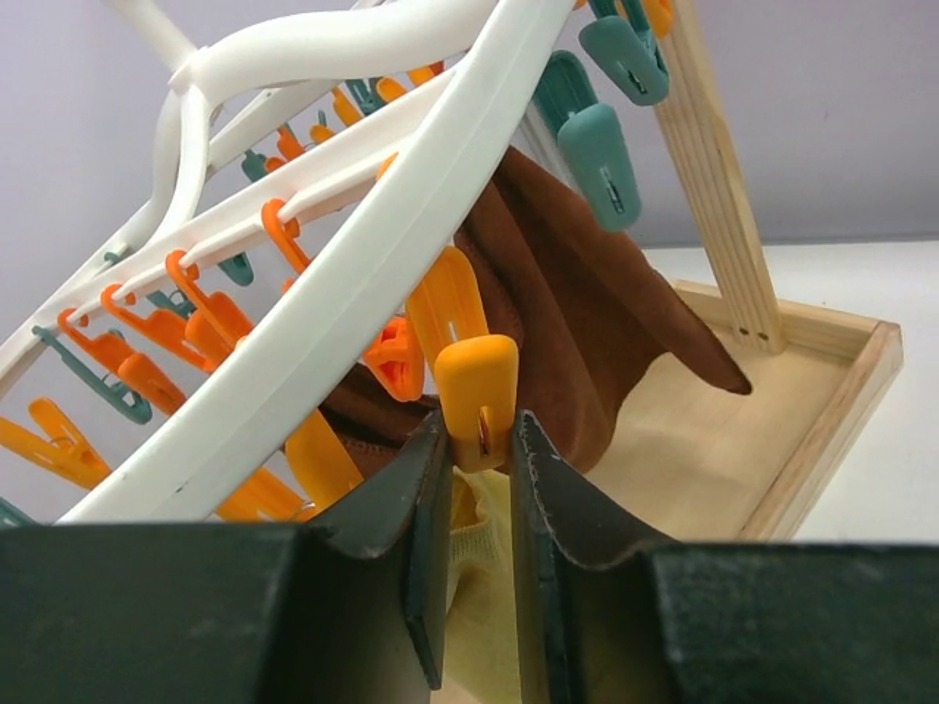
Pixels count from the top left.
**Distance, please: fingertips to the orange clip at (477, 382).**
My estimate: 3.1 cm.

